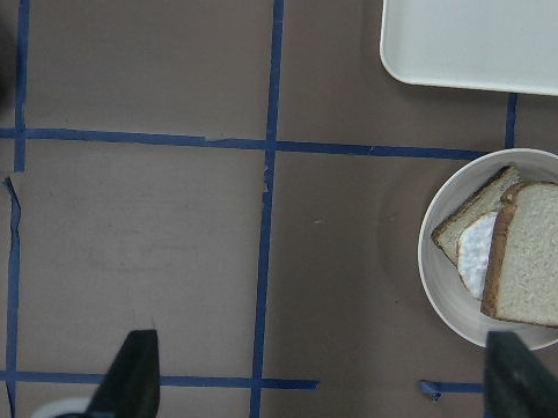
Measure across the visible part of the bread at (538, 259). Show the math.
Physical size ≈ 13.2 cm
Edge pixels: (530, 322), (549, 183)
Size in pixels = √((549 − 530)² + (322 − 183)²) = 140 px
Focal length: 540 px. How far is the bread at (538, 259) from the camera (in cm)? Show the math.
Depth = focal length × physical size / size in pixels = 540 × 13.2 / 140 = 50.9 cm
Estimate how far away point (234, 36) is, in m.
0.523
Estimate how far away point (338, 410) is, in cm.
54.4
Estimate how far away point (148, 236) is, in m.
0.527
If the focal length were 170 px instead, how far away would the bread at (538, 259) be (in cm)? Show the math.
Depth = focal length × physical size / size in pixels = 170 × 13.2 / 140 = 16.0 cm
